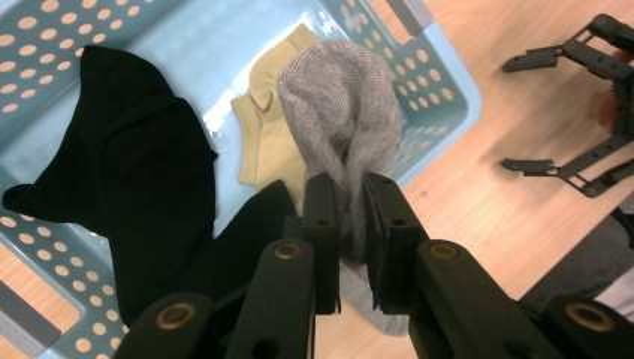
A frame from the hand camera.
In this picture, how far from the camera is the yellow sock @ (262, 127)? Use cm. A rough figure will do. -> It's 25 centimetres away.
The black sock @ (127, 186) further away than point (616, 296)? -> Nope.
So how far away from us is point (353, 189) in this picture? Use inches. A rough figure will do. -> Around 4 inches.
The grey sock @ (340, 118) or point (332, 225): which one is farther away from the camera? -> That's the grey sock @ (340, 118).
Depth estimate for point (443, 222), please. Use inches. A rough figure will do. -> The camera is 12 inches from point (443, 222).
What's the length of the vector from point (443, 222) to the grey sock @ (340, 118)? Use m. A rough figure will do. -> About 0.22 metres.
